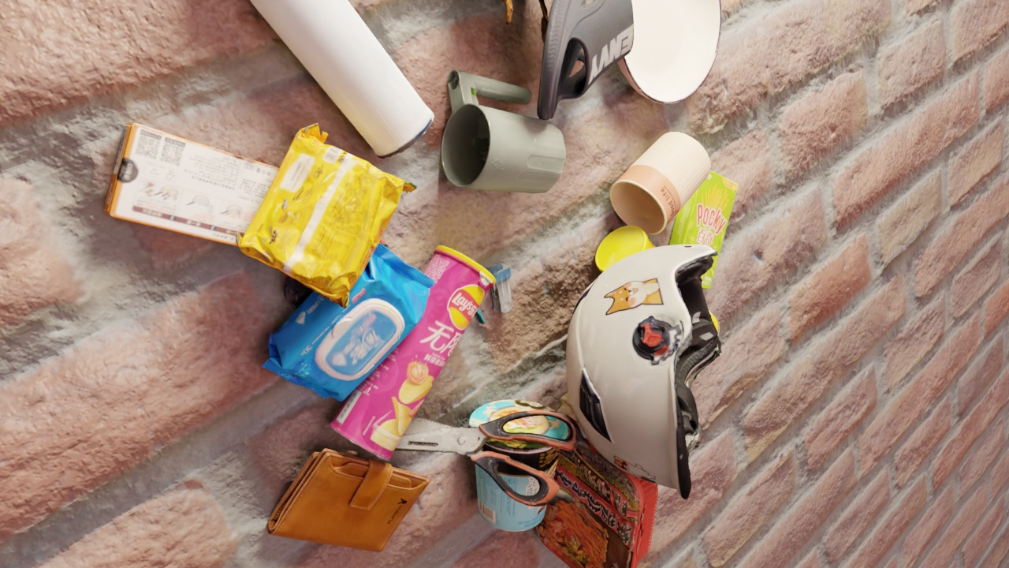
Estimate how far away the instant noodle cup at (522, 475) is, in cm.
82.7
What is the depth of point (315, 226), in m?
0.59
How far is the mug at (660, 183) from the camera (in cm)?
90.8
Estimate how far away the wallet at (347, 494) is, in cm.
72.8
